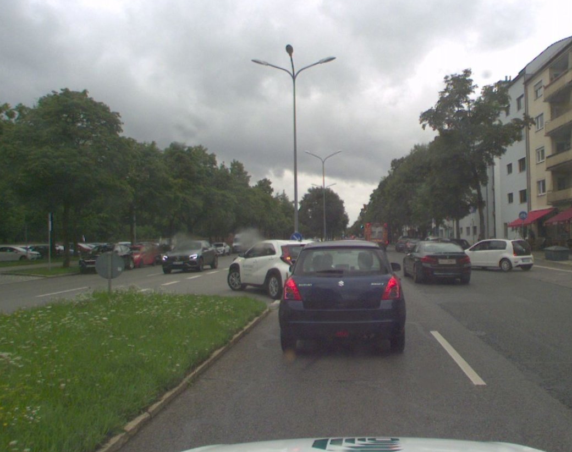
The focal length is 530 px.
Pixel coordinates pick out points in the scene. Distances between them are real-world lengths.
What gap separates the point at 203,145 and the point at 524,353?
181 ft

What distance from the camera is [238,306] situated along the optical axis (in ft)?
32.4

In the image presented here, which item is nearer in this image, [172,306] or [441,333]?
[441,333]

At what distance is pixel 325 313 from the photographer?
672cm

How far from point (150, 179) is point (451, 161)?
2285cm

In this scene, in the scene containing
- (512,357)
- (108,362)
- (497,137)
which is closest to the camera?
(108,362)

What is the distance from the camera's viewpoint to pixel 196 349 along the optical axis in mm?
6398

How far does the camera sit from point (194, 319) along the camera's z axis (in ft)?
26.5

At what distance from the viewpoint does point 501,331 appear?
8.13m

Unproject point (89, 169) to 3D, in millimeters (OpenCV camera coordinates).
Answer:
(-11329, -3289, 33246)

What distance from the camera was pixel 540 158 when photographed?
42786mm

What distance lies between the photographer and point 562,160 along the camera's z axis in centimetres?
3728

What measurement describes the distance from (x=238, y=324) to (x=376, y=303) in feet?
8.57

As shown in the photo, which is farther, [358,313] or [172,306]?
[172,306]

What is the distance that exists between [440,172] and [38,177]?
24460mm

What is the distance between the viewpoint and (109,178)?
3334cm

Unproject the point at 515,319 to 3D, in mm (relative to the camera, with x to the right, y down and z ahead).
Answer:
(4229, 1688, 9298)

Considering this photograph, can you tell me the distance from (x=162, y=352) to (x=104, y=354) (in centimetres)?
61

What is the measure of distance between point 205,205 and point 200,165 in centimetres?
580

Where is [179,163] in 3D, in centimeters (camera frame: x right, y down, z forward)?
(-961, -575, 5168)

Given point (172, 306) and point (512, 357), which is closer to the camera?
point (512, 357)

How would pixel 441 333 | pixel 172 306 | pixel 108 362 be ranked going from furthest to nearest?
pixel 172 306 → pixel 441 333 → pixel 108 362

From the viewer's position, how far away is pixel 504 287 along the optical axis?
15.5 metres
